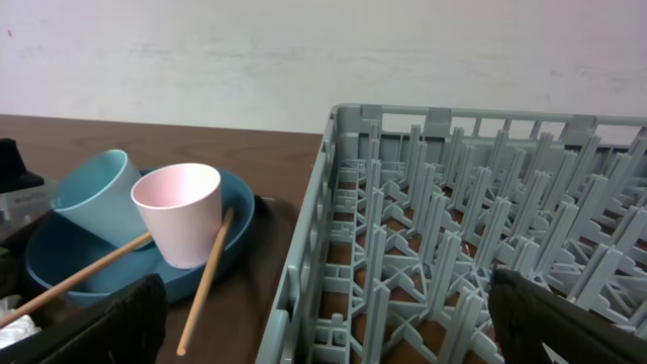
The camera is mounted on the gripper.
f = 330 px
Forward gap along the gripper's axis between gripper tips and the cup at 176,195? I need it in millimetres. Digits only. 219
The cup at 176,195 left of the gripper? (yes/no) yes
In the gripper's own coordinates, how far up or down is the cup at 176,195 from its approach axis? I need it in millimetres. down: 79
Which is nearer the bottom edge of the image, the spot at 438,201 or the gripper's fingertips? the gripper's fingertips
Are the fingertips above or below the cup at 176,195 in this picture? below
